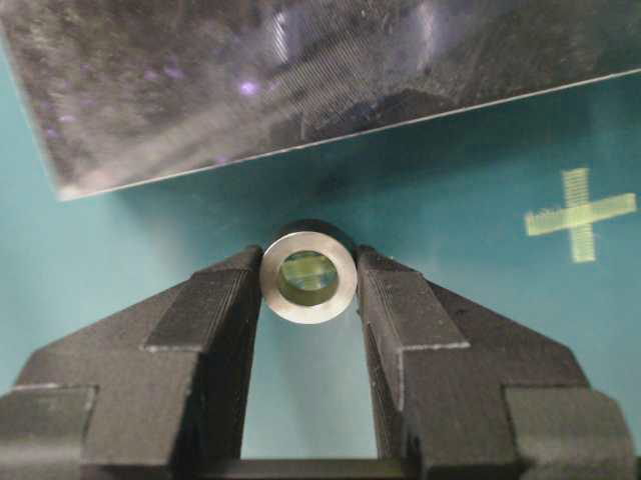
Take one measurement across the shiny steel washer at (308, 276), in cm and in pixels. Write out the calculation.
Physical size ≈ 2.3 cm
Endpoints: (308, 230), (308, 323)
Size in pixels = 323 - 230 = 93 px
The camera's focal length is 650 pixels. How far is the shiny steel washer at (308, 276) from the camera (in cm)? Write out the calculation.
Depth = focal length × physical size / size in pixels = 650 × 2.3 / 93 = 16.1 cm
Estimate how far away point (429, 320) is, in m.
0.11
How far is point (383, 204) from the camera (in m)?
0.17
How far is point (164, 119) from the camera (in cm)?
13.7
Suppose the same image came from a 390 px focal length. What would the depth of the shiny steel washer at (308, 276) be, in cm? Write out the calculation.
Depth = focal length × physical size / size in pixels = 390 × 2.3 / 93 = 9.6 cm
